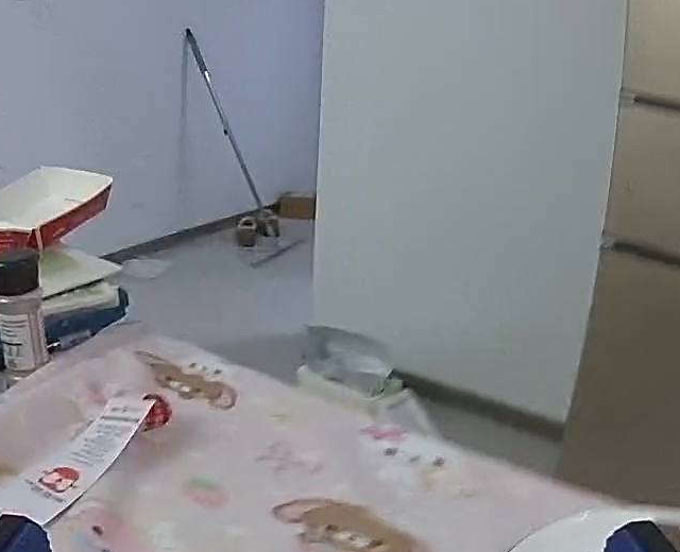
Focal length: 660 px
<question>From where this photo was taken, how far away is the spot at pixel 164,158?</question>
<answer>about 2.98 m</answer>
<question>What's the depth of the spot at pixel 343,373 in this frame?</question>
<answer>about 1.68 m</answer>
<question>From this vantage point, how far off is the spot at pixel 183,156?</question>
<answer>about 3.07 m</answer>
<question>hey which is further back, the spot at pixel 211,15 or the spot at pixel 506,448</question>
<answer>the spot at pixel 211,15</answer>
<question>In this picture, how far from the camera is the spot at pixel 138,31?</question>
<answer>about 2.66 m</answer>
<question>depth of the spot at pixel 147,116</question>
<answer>about 2.83 m</answer>
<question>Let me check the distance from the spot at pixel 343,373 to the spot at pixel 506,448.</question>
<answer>about 0.50 m</answer>
